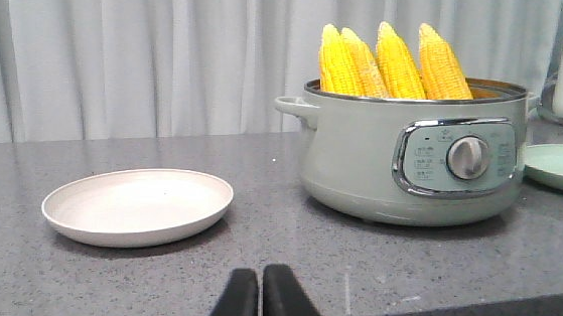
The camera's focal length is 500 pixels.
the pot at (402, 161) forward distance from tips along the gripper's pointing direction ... 33.0 cm
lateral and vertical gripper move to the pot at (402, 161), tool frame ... Right by 13.8 cm / down by 8.6 cm
